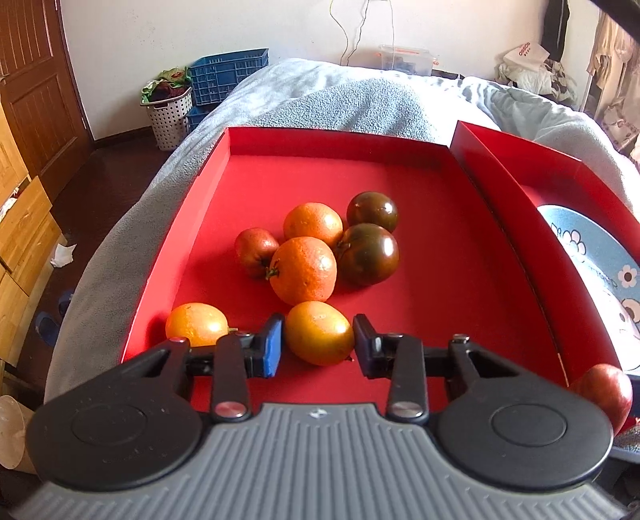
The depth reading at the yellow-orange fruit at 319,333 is 129 mm.
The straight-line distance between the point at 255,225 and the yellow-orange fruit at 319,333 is 123 mm.
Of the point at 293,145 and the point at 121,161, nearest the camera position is the point at 293,145.
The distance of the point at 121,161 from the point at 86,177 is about 290 mm.
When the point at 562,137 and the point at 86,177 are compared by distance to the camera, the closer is the point at 562,137.
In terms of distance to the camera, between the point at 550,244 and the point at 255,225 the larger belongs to the point at 255,225.
